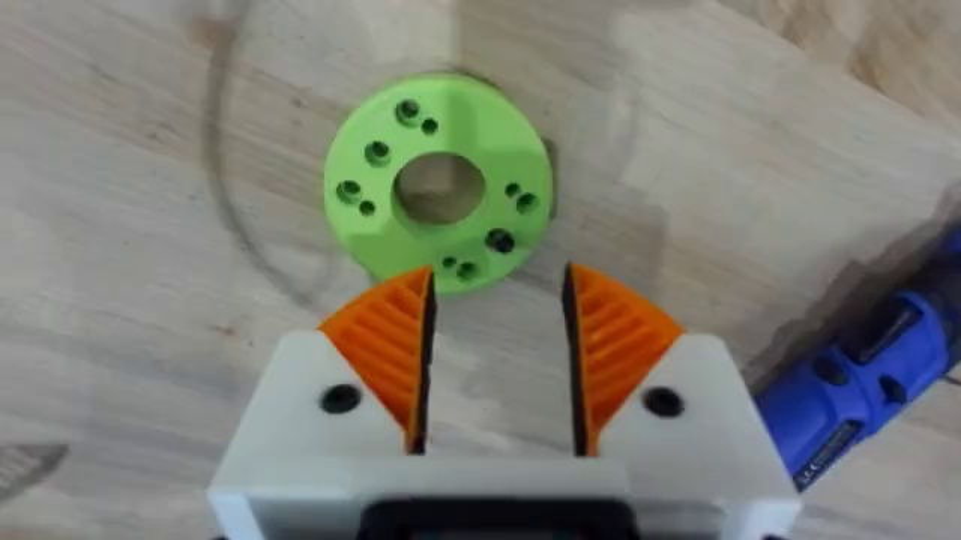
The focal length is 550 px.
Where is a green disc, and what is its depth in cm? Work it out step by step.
Pixel: (439, 113)
Opposite edges: (359, 107), (519, 266)
Span in pixels = √((519 − 359)² + (266 − 107)²) = 226 px
True span ≈ 8.7 cm
Distance from the camera = focal length × true span / span in pixels = 550 × 8.7 / 226 = 21.2 cm
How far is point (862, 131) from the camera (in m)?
0.235
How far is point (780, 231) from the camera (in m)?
0.254
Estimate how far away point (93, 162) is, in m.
0.213
